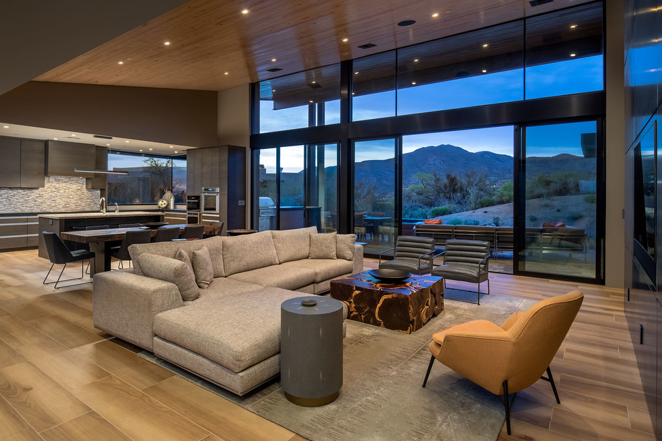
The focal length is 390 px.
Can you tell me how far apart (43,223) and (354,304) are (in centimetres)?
712

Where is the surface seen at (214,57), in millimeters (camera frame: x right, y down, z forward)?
(-2129, -2987, 7121)

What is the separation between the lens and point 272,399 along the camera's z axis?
2.46 m

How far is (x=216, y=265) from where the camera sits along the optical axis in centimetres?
414

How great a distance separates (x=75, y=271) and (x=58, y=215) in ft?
6.24

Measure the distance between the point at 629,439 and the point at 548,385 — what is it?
635 mm

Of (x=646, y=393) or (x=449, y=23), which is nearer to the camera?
(x=646, y=393)

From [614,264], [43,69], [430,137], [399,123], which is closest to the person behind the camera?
[43,69]

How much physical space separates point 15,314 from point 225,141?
6.81 metres

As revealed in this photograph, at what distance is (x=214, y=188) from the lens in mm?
9570

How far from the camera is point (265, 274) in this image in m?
4.29

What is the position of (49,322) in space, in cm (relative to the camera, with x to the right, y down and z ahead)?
(-282, 102, 390)

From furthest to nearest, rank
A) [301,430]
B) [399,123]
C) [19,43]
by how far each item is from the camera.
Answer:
1. [399,123]
2. [19,43]
3. [301,430]

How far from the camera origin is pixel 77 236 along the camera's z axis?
5309 millimetres

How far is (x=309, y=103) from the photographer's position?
870 centimetres

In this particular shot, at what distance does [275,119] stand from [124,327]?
274 inches

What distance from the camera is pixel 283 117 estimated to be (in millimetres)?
9180

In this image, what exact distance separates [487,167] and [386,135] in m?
3.46

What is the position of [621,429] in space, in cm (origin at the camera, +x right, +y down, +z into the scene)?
(163, 118, 218)

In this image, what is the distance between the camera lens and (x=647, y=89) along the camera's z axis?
2725mm

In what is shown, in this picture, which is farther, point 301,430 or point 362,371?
point 362,371

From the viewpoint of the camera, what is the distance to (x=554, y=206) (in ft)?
19.6

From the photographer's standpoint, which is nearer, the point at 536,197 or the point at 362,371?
the point at 362,371
